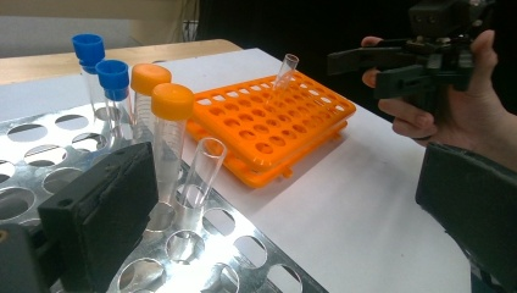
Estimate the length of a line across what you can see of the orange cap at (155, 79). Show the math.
Actual size ≈ 2.0 cm
Edges: (132, 79), (171, 79)
Size in the image = 171 - 132 = 39 px
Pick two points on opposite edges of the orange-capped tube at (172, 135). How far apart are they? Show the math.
Actual size ≈ 6.5 cm
Edges: (172, 83), (172, 199)
Size in the image = 199 - 83 = 116 px
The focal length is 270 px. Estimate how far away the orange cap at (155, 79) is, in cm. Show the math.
Distance = focal length * actual size / size in the image = 270 * 2.0 / 39 = 13.8 cm
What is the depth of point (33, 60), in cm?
37.0
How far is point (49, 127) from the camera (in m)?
0.16
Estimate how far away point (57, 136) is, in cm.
15.9
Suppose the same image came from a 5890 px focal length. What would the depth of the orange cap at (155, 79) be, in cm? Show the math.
Distance = focal length * actual size / size in the image = 5890 * 2.0 / 39 = 302.1 cm
